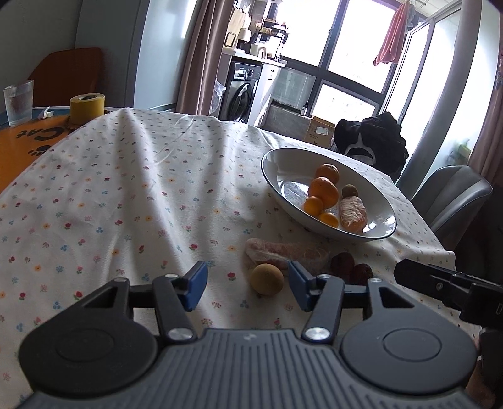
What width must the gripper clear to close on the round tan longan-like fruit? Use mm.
29 millimeters

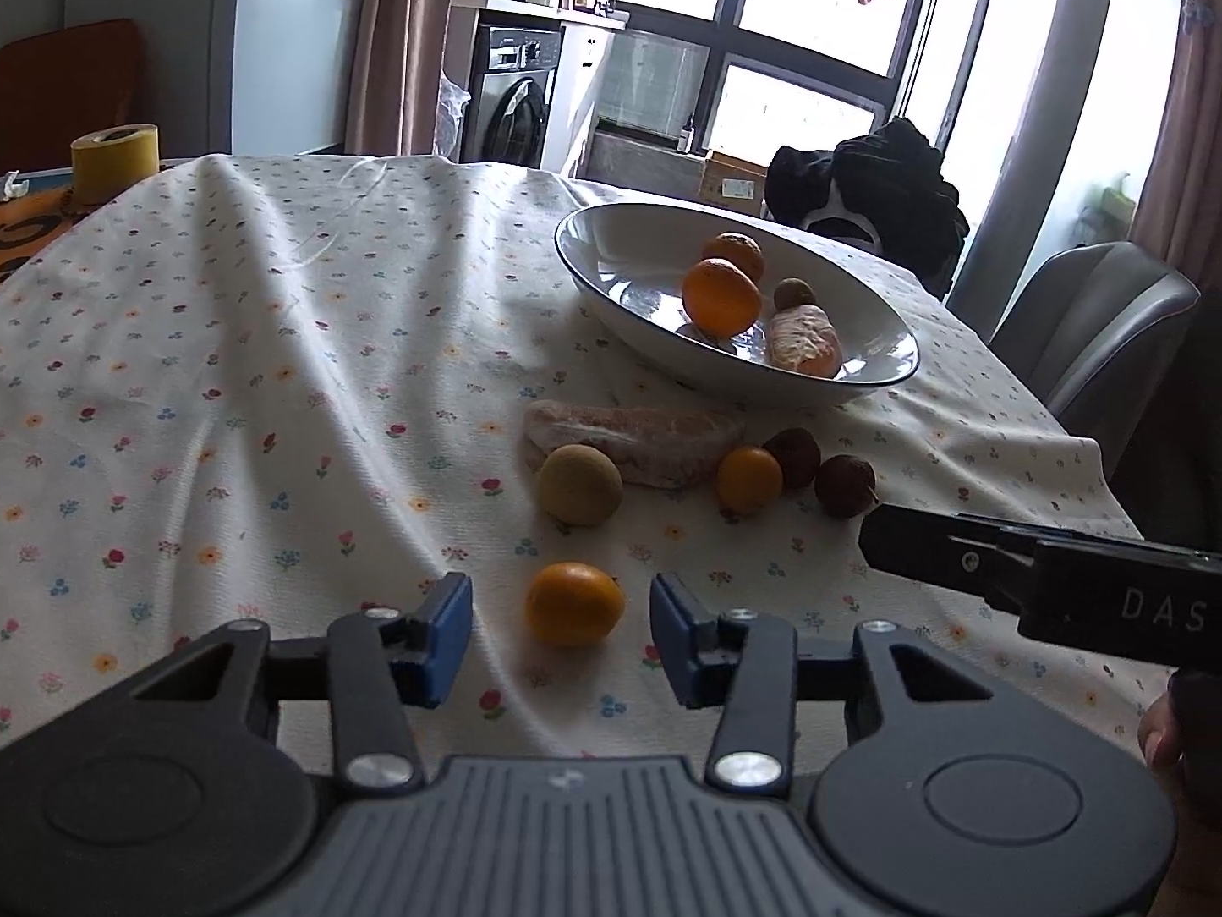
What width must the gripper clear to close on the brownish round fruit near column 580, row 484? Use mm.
28 millimeters

